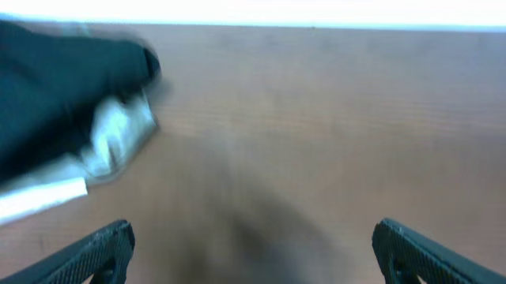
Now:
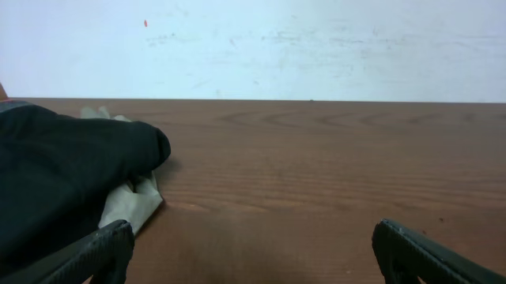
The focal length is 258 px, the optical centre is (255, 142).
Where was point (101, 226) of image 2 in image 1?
[93, 144]
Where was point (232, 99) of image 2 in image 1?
[228, 23]
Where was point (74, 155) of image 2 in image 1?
[53, 65]
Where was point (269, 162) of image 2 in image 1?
[268, 88]
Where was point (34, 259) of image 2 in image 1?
[27, 172]
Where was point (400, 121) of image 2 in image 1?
[408, 50]
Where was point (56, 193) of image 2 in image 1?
[37, 103]
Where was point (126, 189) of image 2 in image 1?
[116, 107]
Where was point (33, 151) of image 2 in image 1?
[3, 57]
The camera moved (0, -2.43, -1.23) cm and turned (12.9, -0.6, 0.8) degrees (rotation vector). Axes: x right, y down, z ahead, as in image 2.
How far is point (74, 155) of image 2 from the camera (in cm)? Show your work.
Match in image 1: (53, 65)
Lens distortion: small
Corrected for the turn = (53, 65) rotated by (-12.9, 0.6, -0.8) degrees = (64, 128)
Shift in y = 128 - 155 = -27 px
Pixels from centre = 128 - 142 = -14 px
Depth = (focal length × move down - pixels from centre × move ahead) / shift = (258 × (-2.43) - (-14) × (-1.23)) / (-27) = (-626.94 - 17.22) / (-27) = -644.16 / (-27) = 23.9 cm
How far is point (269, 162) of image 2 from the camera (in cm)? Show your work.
Match in image 1: (268, 88)
Lens distortion: small
Corrected for the turn = (268, 88) rotated by (-12.9, 0.6, -0.8) degrees = (270, 147)
Shift in y = 147 - 162 = -15 px
Pixels from centre = 147 - 142 = 5 px
Depth = (focal length × move down - pixels from centre × move ahead) / shift = (258 × (-2.43) - 5 × (-1.23)) / (-15) = (-626.94 - (-6.15)) / (-15) = -620.79 / (-15) = 41.4 cm
